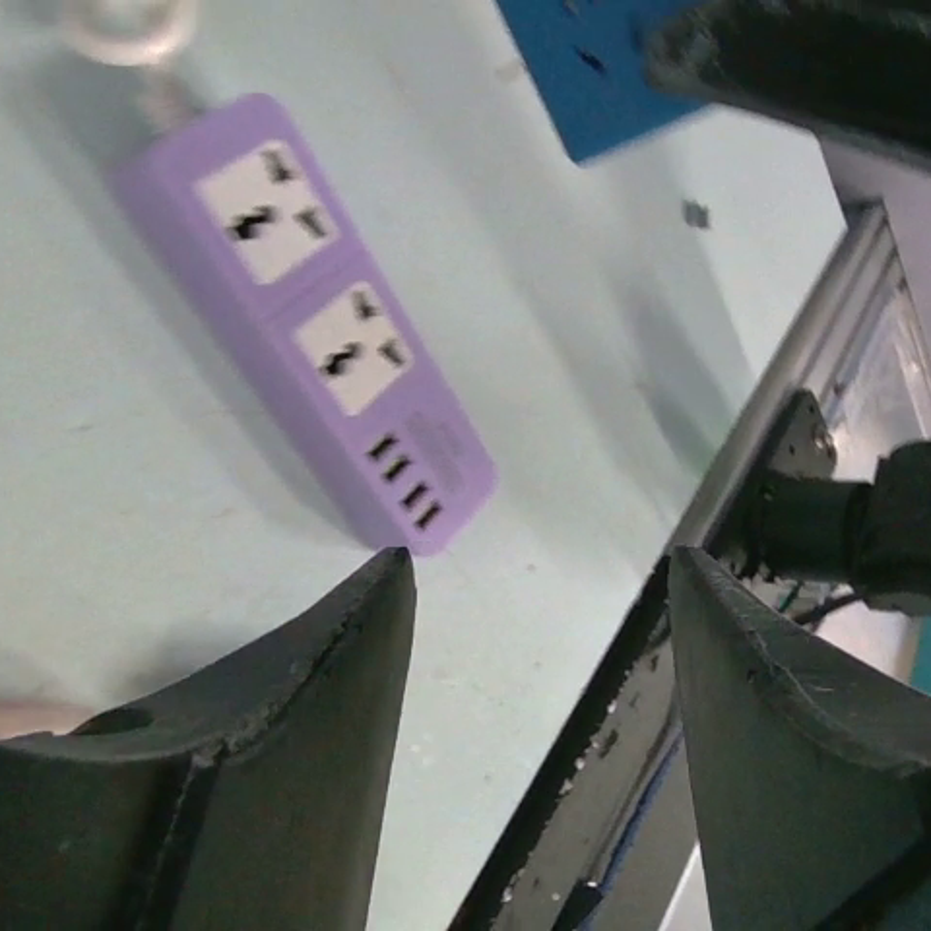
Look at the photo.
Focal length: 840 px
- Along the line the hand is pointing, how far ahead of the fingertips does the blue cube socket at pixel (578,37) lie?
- About 0.12 meters.
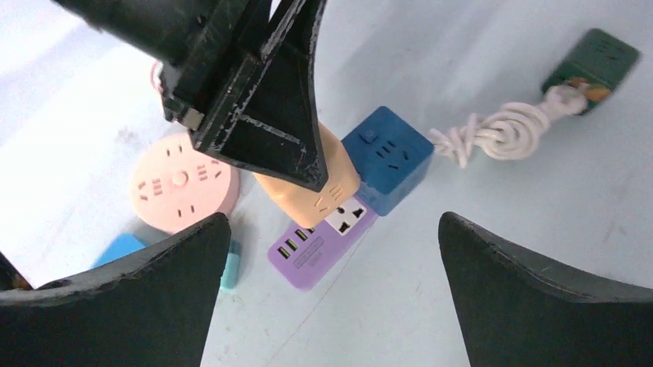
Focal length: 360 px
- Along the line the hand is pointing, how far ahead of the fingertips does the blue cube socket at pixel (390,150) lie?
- About 0.11 meters.
